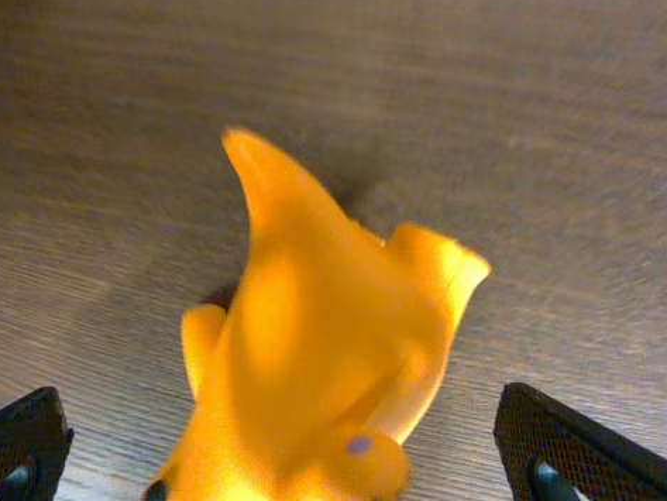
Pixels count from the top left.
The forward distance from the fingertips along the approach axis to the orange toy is 0.012 metres.
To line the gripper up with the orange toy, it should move 0.008 metres right and 0.002 metres up.
